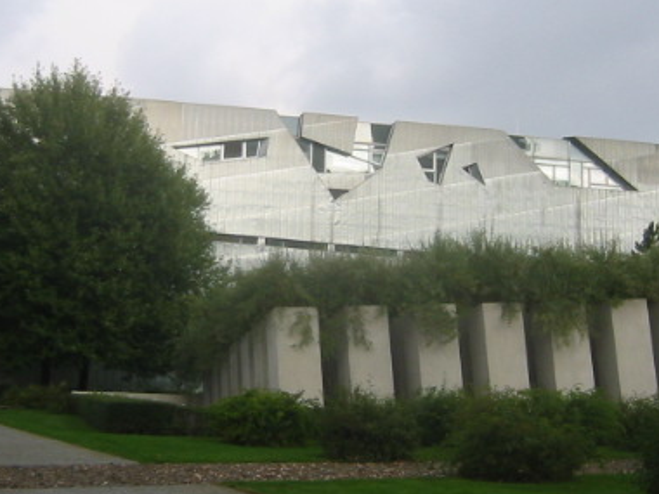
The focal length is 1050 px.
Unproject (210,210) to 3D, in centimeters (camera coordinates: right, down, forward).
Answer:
(-521, -160, 4588)

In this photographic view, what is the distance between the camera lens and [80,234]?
35355 millimetres

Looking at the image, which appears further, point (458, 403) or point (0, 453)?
point (458, 403)

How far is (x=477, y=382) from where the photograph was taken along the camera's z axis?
2347 centimetres

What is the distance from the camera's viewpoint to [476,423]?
45.2 feet

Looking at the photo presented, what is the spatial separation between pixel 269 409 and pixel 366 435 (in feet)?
10.8

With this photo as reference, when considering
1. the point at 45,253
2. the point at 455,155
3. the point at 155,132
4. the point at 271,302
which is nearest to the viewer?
the point at 271,302

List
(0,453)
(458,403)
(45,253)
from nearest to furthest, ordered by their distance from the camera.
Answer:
1. (0,453)
2. (458,403)
3. (45,253)

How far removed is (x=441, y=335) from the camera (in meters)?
23.0

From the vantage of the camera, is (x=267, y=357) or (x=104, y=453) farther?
(x=267, y=357)

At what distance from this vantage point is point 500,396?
15.3 metres

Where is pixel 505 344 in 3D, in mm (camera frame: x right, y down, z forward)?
(3863, 2130, 23309)

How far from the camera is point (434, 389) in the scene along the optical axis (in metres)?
21.2

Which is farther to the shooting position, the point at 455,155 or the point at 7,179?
the point at 455,155

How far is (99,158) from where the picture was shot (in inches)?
1421

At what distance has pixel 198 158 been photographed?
46.1 metres

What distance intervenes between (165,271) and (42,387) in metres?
5.62

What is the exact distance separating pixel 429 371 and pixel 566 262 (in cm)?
400

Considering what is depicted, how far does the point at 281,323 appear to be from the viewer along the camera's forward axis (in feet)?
74.2

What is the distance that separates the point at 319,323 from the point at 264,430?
471 centimetres

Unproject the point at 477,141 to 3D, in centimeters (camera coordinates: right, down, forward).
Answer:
(735, -526, 5229)

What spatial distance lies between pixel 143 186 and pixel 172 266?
9.86 feet

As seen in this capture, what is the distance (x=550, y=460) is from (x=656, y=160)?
45502mm
